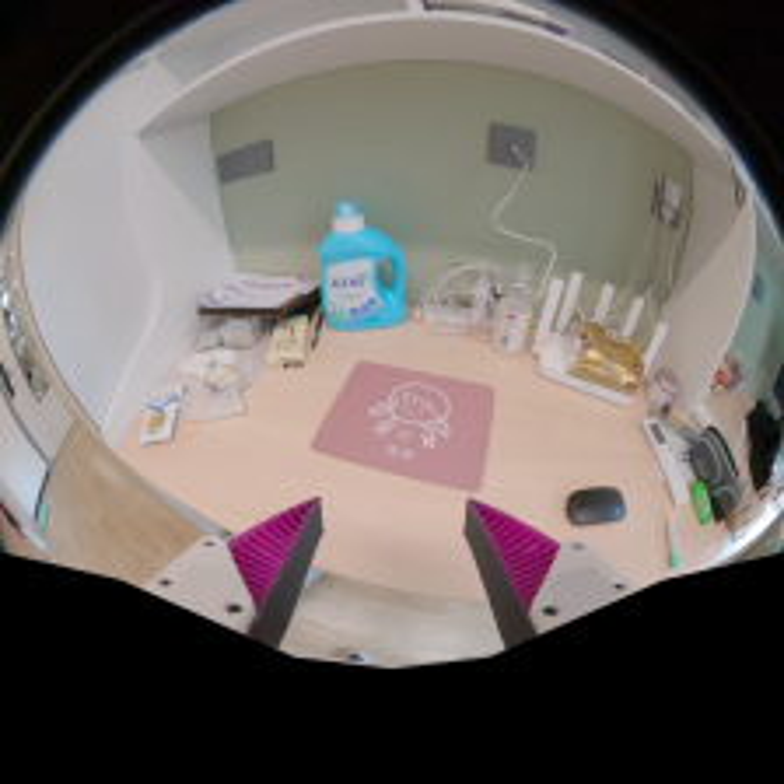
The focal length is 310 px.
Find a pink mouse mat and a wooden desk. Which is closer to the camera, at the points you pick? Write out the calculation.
Pink mouse mat: pixel (414, 425), depth ≈ 48.2 cm
Wooden desk: pixel (264, 474), depth ≈ 42.5 cm
Depths: 42.5 < 48.2
Closer to the camera: wooden desk
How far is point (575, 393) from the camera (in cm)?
51.6
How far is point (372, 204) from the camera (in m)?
0.565
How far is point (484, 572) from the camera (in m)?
0.109
